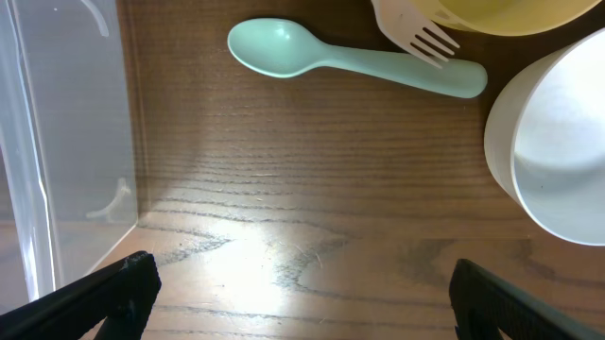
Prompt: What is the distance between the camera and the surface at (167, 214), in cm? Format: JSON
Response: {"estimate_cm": 22}

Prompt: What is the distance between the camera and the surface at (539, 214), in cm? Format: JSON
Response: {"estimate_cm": 18}

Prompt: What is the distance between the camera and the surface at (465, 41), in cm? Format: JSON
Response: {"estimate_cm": 19}

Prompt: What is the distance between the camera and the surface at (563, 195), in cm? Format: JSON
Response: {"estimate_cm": 20}

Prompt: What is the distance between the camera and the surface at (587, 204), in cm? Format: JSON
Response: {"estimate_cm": 20}

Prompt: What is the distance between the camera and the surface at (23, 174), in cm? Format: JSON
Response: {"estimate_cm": 21}

